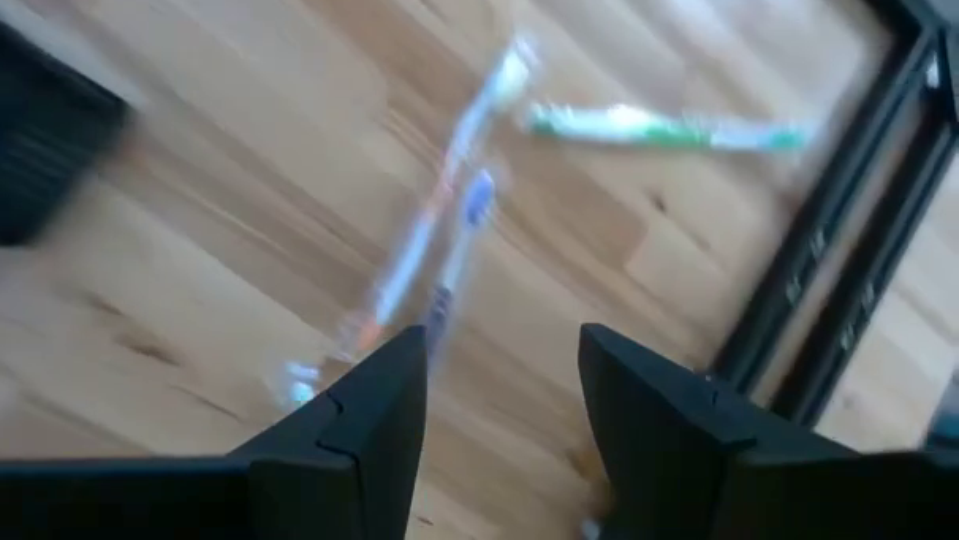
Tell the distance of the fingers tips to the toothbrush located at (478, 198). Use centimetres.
approx. 18.7 centimetres
